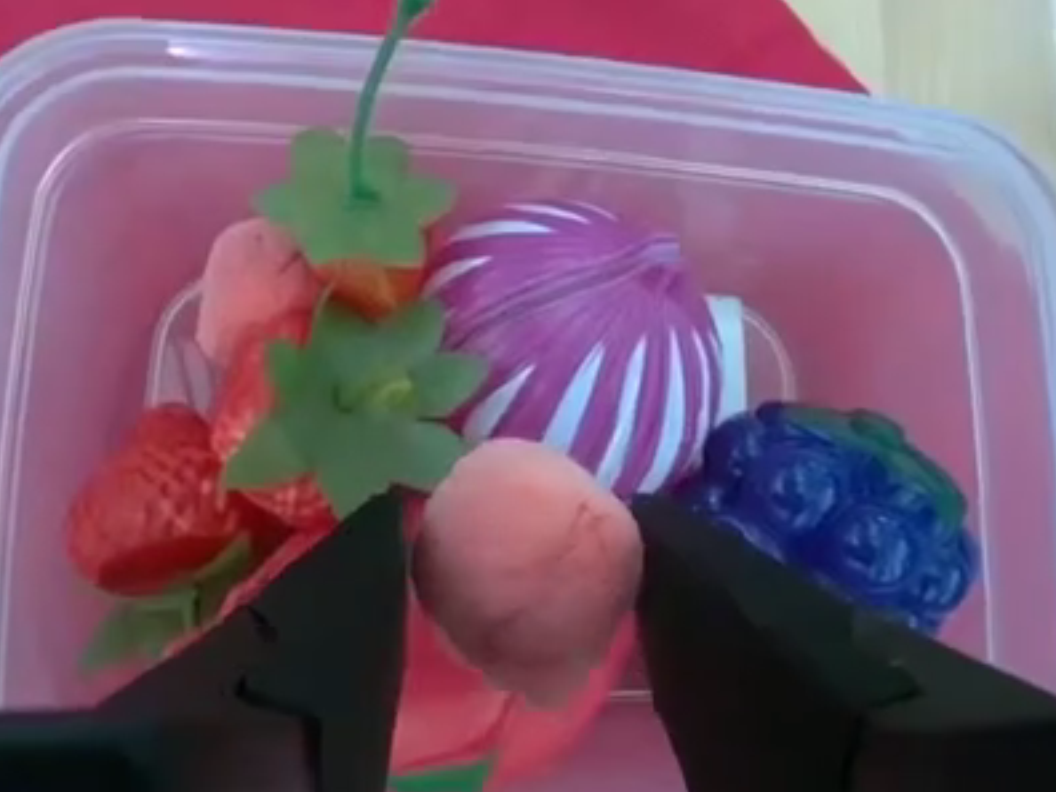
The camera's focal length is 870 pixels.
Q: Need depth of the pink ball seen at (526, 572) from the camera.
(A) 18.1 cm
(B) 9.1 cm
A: B
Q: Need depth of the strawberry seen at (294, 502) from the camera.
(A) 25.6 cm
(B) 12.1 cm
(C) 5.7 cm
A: B
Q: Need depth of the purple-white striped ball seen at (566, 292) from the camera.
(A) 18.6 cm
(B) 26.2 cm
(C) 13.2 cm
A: C
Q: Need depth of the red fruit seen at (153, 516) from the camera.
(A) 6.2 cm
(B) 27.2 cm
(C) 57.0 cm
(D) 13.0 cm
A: D
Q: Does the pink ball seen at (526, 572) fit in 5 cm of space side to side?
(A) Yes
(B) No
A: A
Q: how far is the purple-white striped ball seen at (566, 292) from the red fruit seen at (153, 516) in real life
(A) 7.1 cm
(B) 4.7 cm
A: A
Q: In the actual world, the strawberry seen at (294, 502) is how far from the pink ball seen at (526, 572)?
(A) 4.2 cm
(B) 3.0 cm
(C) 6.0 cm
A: A
